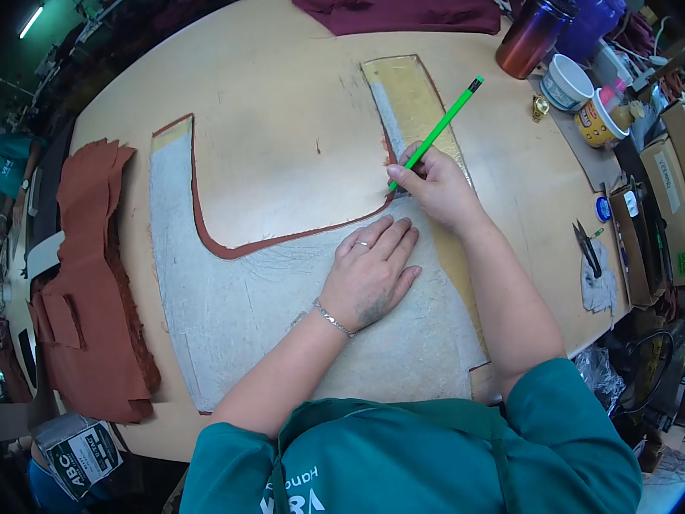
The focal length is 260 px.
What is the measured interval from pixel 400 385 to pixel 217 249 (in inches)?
11.63

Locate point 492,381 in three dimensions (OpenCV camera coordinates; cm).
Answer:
(20.4, 17.0, 28.9)

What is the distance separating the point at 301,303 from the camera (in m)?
0.32

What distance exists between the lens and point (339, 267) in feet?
0.93

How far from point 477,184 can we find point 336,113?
0.21 metres

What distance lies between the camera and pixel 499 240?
0.741 ft

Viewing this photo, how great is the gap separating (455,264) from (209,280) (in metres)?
0.32

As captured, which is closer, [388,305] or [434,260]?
[388,305]

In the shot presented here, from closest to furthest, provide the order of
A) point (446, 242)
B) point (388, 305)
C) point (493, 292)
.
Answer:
point (493, 292) → point (388, 305) → point (446, 242)

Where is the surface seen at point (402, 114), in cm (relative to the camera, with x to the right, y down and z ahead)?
(8.1, -19.5, 31.7)

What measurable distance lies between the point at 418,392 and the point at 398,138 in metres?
0.33

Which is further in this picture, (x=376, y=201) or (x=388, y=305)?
(x=376, y=201)

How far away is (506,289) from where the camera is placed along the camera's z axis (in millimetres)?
222

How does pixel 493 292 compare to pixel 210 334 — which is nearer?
pixel 493 292

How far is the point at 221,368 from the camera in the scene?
316 mm

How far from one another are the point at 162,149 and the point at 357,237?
1.176 feet

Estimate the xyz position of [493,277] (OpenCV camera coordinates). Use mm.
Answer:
(150, 20, 230)

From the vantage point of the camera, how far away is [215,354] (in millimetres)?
317

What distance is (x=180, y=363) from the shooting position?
0.32 metres

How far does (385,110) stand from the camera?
31.7cm

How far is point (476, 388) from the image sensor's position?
28.8 centimetres

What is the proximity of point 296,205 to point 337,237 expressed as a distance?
0.07m

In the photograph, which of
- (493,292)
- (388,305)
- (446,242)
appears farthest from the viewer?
(446,242)
